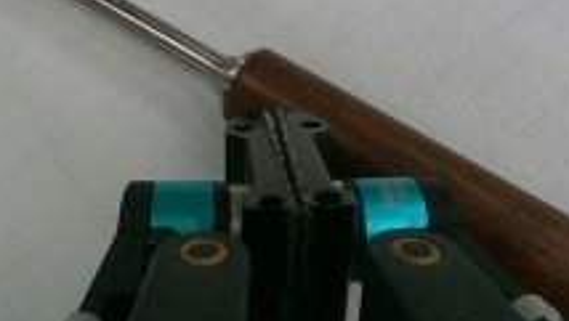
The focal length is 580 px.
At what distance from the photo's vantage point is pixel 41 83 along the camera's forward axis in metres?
0.128

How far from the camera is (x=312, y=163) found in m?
0.083

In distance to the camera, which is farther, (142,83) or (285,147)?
(142,83)

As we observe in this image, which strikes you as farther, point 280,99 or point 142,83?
point 142,83

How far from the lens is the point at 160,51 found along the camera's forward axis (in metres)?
0.130

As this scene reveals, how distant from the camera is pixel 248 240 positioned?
0.075 m

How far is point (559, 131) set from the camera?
0.400ft

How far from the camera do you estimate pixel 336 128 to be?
101 mm

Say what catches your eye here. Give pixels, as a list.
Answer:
- brown handle [448,179]

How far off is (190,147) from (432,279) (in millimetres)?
70

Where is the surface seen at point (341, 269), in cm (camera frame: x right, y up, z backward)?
(0.7, -1.4, -7.7)

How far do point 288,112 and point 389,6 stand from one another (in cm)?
5.0

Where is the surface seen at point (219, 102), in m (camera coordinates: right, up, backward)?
(-0.014, 0.013, -0.126)

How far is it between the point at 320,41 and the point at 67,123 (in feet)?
0.195

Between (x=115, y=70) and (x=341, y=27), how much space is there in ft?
0.171

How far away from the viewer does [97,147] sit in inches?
4.82

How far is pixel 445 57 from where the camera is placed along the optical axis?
128mm

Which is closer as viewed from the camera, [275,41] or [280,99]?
[280,99]
